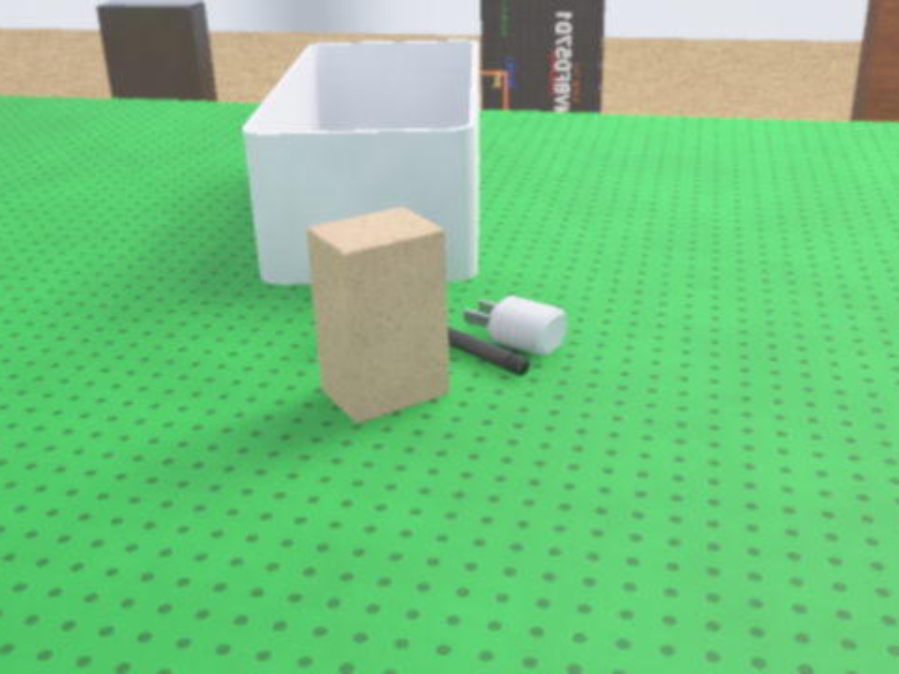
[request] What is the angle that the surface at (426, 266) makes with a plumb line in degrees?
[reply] 0
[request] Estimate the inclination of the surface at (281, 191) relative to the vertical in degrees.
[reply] 0
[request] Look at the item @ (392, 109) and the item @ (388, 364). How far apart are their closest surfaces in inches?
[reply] 3.8
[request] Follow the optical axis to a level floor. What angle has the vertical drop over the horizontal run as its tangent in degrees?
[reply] 26
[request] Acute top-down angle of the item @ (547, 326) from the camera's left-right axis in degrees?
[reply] 36
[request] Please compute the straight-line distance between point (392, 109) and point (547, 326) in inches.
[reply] 13.8
